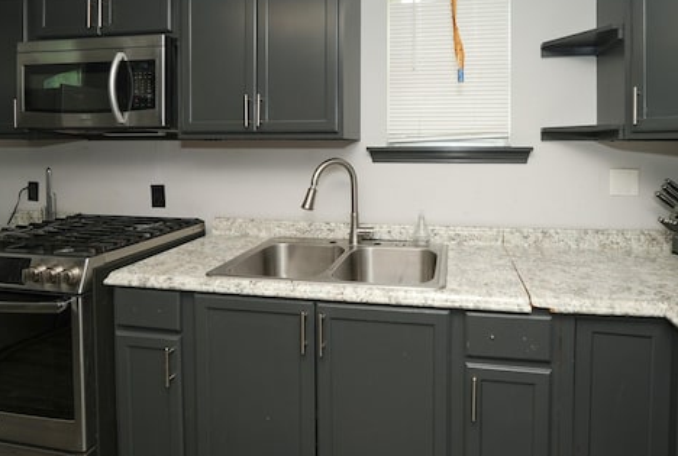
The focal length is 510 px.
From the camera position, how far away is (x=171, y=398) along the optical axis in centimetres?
180

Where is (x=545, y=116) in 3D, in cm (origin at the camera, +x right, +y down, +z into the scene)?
(89, -48, 222)

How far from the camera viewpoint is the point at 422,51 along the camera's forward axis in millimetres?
2280

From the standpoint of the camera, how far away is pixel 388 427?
167cm

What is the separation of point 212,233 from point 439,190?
111 cm

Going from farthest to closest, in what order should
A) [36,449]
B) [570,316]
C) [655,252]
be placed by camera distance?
[655,252], [36,449], [570,316]

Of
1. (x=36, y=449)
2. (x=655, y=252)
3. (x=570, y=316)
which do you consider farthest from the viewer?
(x=655, y=252)

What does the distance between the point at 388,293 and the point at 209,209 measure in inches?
50.3

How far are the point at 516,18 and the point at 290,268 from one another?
1469 mm

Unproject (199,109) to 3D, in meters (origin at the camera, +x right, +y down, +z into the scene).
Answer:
(-0.59, -0.50, 2.10)

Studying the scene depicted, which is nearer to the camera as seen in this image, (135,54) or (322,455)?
(322,455)

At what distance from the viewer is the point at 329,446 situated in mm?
1716

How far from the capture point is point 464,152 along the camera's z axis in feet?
7.37

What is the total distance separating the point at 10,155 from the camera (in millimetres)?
2751

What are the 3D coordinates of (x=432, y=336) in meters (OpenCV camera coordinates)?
(0.28, 0.33, 1.60)

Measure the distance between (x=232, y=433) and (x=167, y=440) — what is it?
0.25 metres

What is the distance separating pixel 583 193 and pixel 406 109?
840mm

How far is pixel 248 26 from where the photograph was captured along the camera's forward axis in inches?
79.6

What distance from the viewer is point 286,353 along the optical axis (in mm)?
1701

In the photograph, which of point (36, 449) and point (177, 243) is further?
point (177, 243)

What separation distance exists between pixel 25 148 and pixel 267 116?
1.58m

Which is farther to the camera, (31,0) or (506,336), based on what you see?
(31,0)

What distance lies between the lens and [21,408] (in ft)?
5.98
